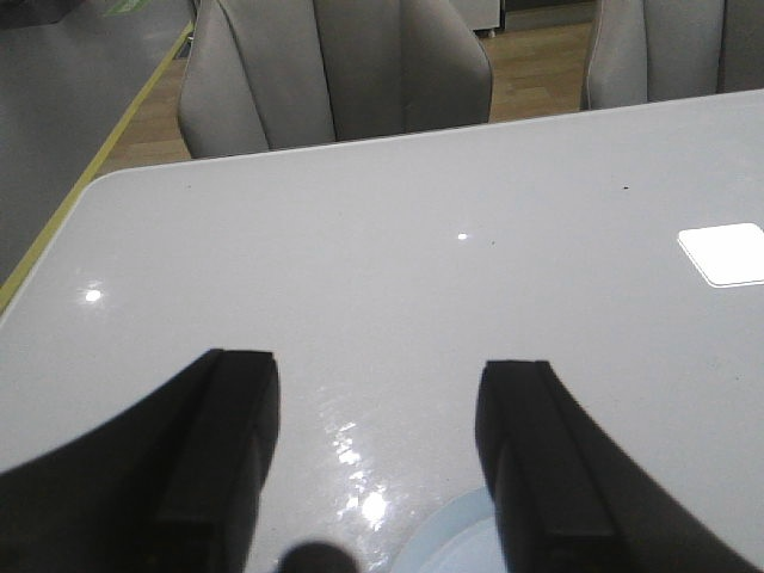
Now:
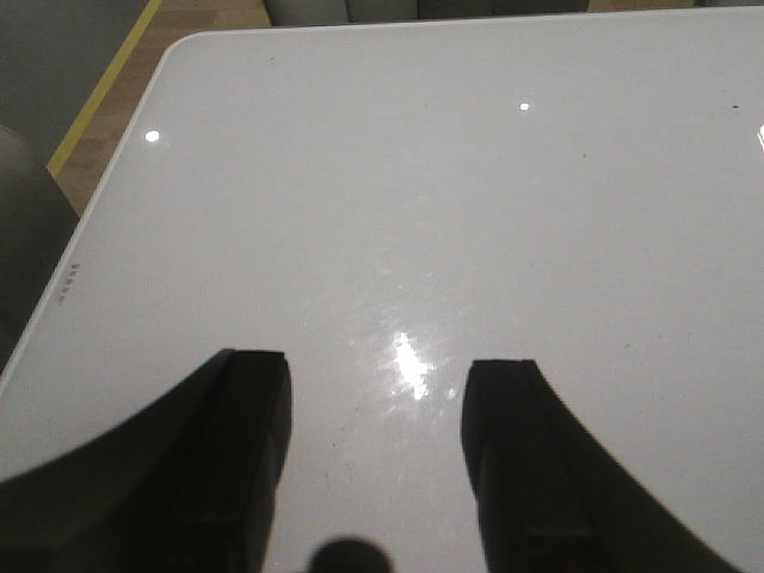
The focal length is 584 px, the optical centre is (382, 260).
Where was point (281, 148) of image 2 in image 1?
[196, 266]
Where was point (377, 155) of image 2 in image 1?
[295, 263]
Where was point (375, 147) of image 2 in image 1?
[292, 256]
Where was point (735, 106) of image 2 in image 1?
[625, 187]
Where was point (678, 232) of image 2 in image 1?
[592, 303]
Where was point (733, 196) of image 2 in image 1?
[638, 265]
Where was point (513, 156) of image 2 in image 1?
[428, 251]
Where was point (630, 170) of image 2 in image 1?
[539, 252]
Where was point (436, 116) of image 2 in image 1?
[351, 222]
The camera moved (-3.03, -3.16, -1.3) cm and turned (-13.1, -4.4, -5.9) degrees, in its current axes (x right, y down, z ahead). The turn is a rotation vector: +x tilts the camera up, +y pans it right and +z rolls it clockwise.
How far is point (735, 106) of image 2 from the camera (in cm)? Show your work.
Match in image 1: (625, 187)
Lens distortion: small
Without the rotation = (625, 187) rotated by (13.1, 4.4, 5.9) degrees = (709, 70)
Disparity in y = 70 - 106 = -36 px
Pixels from centre = 70 - 260 = -190 px
Depth = (focal length × move down - pixels from centre × move ahead) / disparity = (584 × (-3.16) - (-190) × (-1.3)) / (-36) = (-1845.44 - 247) / (-36) = -2092.44 / (-36) = 58.1 cm
